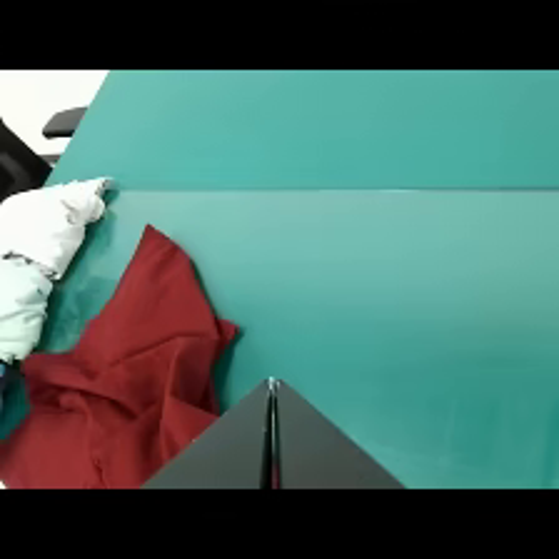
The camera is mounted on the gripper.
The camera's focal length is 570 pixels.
What's the depth of pixel 390,93 in this frame?
=> 81.4 centimetres or so.
How far back from the lens is pixel 136,400?
=> About 69.4 centimetres.
Distance from pixel 118,283 to pixel 136,400?
=> About 21.7 centimetres apart.
Can you measure pixel 253,158 to pixel 58,365?
=> It comes to 41.7 centimetres.
the camera and pixel 58,365 less than 140 centimetres apart?
=> yes
